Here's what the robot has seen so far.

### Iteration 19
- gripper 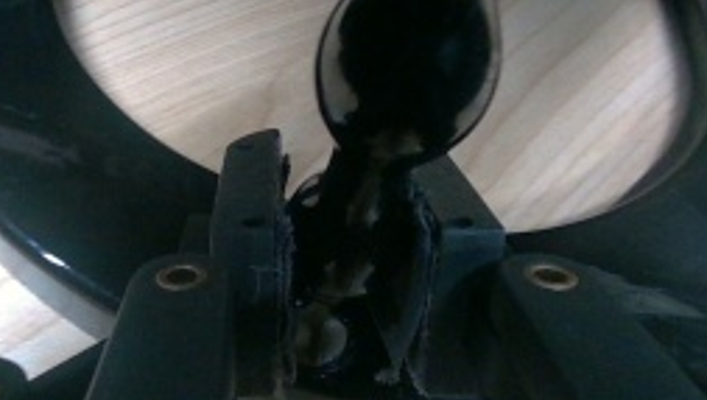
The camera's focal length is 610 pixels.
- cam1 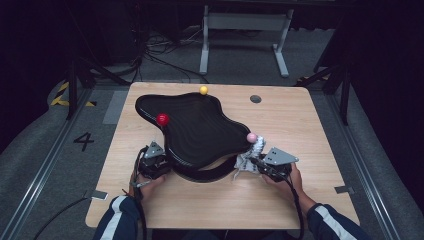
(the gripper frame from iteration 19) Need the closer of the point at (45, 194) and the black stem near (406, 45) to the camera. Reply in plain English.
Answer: I'd say the black stem near (406, 45).
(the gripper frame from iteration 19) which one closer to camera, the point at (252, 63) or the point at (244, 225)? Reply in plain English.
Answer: The point at (244, 225) is closer to the camera.

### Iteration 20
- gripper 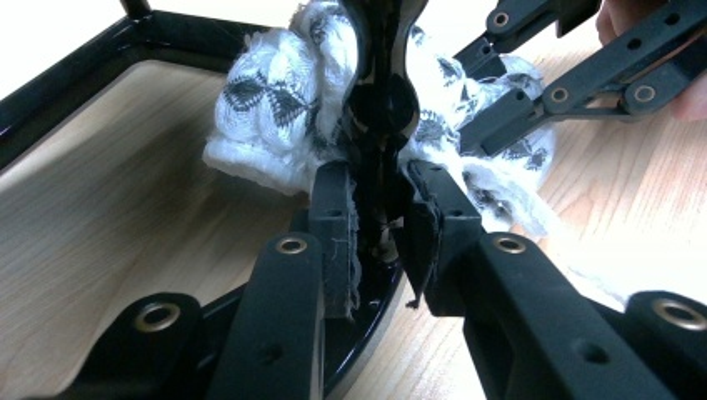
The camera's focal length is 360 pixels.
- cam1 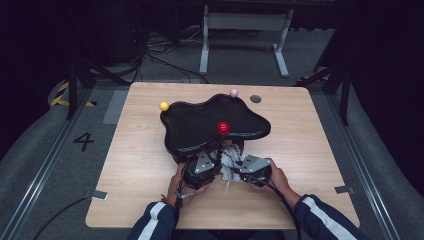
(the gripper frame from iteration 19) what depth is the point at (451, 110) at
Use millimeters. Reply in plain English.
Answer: I'd say 71 mm.
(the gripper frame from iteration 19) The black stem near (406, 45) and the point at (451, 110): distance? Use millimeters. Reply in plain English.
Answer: I get 9 mm.

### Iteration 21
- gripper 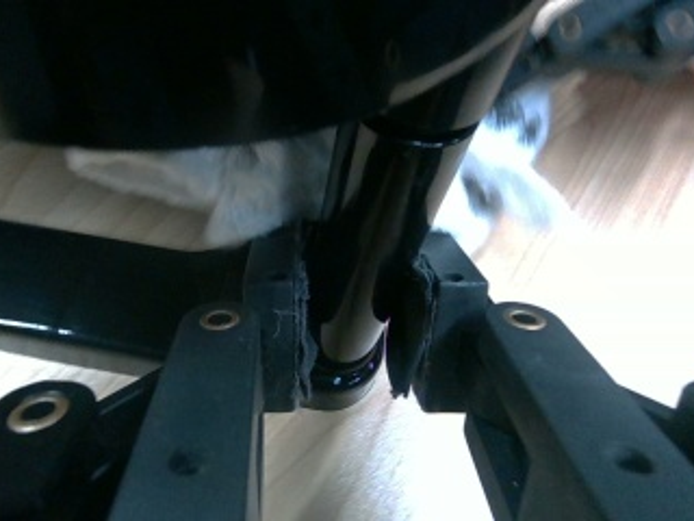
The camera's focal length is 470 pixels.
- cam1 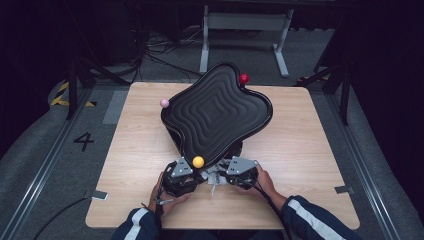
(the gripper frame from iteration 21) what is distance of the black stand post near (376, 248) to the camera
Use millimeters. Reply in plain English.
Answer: I'd estimate 77 mm.
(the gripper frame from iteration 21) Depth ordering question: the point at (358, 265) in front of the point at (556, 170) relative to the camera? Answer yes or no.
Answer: Yes
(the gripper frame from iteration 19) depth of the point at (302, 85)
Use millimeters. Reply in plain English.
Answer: Approximately 165 mm.
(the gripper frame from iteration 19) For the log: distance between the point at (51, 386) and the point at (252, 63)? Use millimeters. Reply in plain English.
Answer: Roughly 119 mm.
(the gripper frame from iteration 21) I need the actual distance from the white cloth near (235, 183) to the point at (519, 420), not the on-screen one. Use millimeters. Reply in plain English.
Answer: Looks like 87 mm.
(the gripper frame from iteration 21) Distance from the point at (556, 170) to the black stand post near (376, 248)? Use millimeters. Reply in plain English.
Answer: roughly 119 mm
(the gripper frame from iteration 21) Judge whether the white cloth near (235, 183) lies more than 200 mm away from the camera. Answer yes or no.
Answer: No
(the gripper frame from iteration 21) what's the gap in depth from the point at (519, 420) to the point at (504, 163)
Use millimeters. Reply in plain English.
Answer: Estimated 70 mm.
